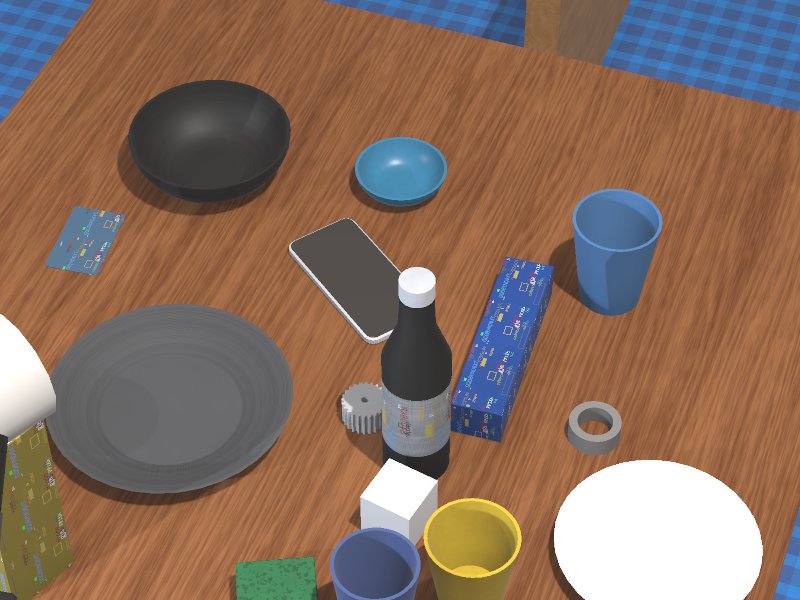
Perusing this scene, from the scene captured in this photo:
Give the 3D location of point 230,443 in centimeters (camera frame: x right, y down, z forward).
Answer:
(-15.2, 12.8, 178.1)

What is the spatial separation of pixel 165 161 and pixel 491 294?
0.390 meters

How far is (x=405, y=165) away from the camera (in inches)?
79.84

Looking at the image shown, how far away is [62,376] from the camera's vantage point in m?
1.815

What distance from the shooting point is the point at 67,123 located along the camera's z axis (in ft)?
6.828

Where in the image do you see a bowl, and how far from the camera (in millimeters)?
(210,140), 2055 millimeters

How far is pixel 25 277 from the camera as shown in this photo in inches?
75.97

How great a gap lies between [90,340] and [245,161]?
11.48 inches

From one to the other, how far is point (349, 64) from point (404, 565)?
27.98 inches

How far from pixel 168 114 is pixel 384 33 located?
27.8cm

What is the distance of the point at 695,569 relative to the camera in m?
1.689

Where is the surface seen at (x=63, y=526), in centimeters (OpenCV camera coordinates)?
(-28.0, 18.9, 165.8)

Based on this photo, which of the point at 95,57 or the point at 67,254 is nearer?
the point at 67,254

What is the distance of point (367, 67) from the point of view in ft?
7.025

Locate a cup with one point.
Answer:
[471,549]

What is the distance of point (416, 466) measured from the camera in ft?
5.698

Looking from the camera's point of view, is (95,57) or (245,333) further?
(95,57)

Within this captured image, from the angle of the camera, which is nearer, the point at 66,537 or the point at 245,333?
the point at 66,537

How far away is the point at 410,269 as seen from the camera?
1616mm
